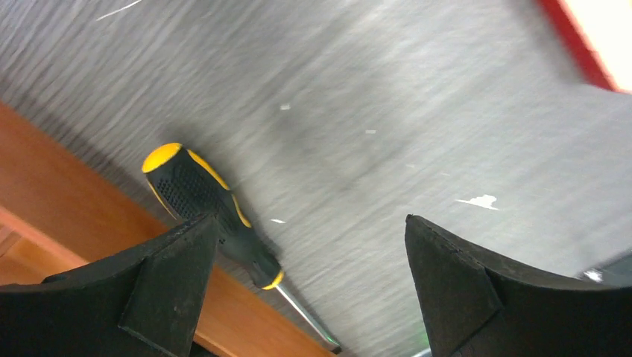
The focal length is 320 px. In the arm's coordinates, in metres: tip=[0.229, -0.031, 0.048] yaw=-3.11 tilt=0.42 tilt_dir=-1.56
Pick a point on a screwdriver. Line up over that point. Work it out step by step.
Screwdriver: at (191, 191)
Spot straight below the gripper: (311, 184)
Offset right in the image ≈ -0.057 m
Offset up in the image ≈ 0.010 m, ignoring height (the point only appears below the landing spot because of the viewpoint)
Image right, in the arm's axes = (cos(yaw), sin(yaw)) = (cos(-3.11), sin(-3.11)) = (-1.000, -0.032)
Image up, in the arm's axes = (-sin(yaw), cos(yaw)) = (0.032, -1.000)
Move = offset right × image right + offset up × image up = -0.057 × (-1.000, -0.032) + 0.010 × (0.032, -1.000) = (0.057, -0.008) m
Goal = tip + move = (0.229, -0.031) + (0.057, -0.008) = (0.286, -0.039) m
Distance to move = √(0.057² + (-0.008)²) = 0.058 m
Lined up to begin with (within 0.02 m)? 0.058 ≥ 0.02, so no
